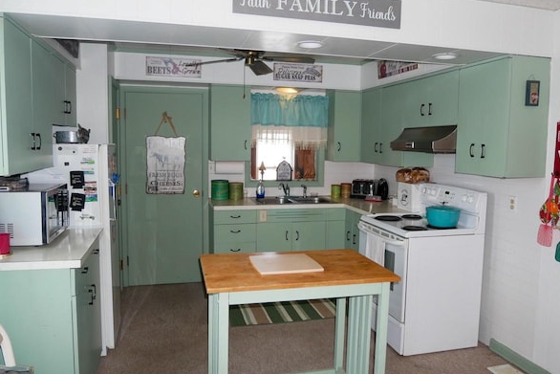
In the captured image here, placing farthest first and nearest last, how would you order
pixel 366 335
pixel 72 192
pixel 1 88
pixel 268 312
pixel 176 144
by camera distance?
pixel 176 144 > pixel 268 312 > pixel 72 192 > pixel 366 335 > pixel 1 88

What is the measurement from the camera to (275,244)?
4.82 metres

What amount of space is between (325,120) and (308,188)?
869 millimetres

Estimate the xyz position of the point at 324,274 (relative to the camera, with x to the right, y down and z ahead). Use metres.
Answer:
(0.25, 0.49, 2.49)

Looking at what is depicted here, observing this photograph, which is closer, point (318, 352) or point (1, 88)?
point (1, 88)

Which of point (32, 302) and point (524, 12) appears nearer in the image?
point (32, 302)

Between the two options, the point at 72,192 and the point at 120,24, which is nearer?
the point at 120,24

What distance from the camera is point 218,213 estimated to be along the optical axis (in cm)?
464

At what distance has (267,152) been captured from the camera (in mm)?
5361

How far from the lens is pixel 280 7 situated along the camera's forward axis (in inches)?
98.2

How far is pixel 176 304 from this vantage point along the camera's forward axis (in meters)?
4.53

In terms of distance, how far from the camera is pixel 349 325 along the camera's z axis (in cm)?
299

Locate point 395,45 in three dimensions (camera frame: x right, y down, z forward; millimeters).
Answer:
(721, -886, 2769)

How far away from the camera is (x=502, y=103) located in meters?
3.12

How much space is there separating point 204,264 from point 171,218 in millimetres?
2640

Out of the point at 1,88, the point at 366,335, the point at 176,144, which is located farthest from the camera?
the point at 176,144

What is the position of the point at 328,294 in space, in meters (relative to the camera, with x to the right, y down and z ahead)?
(0.26, 0.58, 2.42)

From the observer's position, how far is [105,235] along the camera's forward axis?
3387mm

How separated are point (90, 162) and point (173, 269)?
7.26 ft

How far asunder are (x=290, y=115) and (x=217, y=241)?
1750 mm

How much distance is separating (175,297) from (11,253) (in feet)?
7.60

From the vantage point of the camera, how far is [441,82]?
374cm

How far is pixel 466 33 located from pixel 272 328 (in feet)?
9.28
